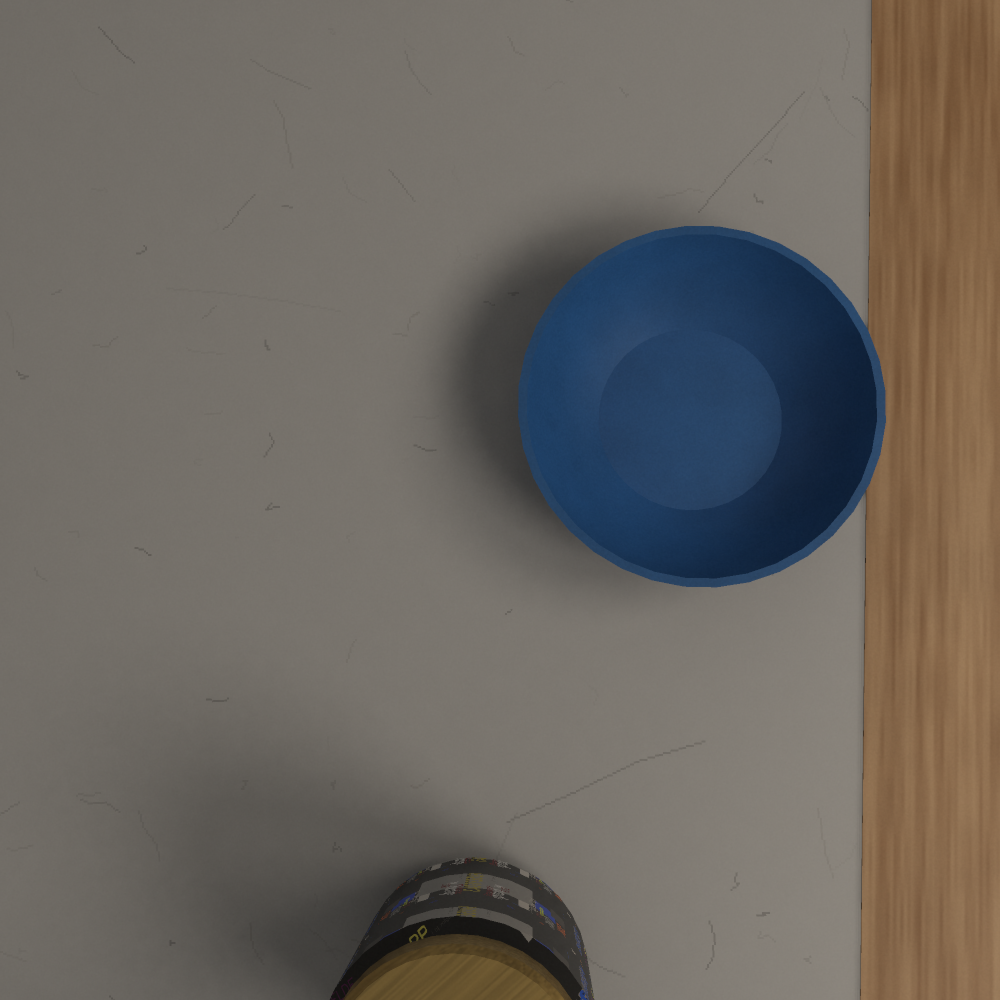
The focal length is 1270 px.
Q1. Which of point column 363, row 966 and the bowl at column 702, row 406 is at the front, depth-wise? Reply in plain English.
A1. Point column 363, row 966 is in front.

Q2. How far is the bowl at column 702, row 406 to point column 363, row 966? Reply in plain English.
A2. Roughly 8.9 in in a straight line.

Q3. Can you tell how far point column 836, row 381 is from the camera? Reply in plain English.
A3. Close to 17.5 in.

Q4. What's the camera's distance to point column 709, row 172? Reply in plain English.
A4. Roughly 18.7 in from the viewpoint.

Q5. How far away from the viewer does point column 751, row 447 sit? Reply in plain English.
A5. About 18.1 in.

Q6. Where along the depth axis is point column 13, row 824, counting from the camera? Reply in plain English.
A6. 17.9 in from the camera.

